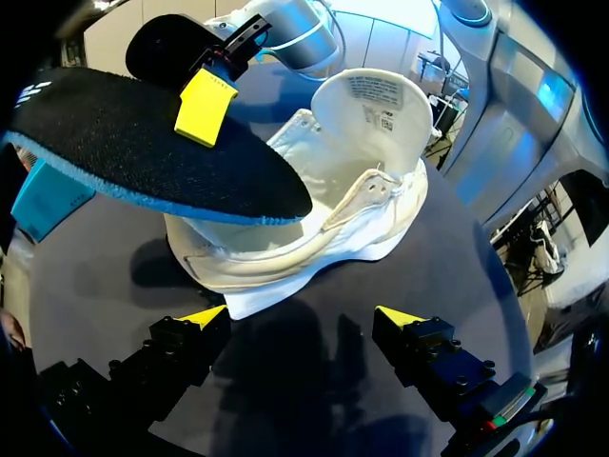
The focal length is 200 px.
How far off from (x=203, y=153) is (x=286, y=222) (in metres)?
0.048

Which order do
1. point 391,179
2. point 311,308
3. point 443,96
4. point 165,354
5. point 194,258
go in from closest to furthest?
point 165,354 < point 194,258 < point 391,179 < point 311,308 < point 443,96

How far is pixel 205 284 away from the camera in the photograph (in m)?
0.118

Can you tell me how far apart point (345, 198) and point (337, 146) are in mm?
73

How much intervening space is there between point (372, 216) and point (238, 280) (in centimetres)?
10.3

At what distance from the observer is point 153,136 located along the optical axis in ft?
0.170

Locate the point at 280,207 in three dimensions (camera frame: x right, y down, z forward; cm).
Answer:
(-1.0, -1.2, 9.2)

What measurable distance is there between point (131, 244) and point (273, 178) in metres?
0.224

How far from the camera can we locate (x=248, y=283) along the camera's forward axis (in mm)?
120

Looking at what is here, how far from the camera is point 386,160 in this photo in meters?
0.145

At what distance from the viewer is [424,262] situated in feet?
0.683

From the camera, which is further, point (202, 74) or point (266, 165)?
point (266, 165)

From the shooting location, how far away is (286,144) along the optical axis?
0.146 metres

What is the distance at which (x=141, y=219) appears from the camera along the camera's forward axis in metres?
0.207

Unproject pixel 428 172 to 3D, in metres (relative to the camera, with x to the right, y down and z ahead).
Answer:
(0.228, -0.109, 0.302)

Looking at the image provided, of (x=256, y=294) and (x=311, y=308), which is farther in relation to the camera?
(x=311, y=308)

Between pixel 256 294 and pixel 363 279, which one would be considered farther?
pixel 363 279

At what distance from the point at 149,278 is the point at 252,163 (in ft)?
0.600

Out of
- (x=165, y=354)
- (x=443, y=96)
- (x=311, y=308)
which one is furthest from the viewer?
(x=443, y=96)

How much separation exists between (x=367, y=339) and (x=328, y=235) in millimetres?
116

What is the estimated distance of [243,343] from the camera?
153 millimetres

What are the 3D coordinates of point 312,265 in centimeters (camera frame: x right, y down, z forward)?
(0.7, 2.3, 14.1)

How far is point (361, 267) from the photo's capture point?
0.200 m
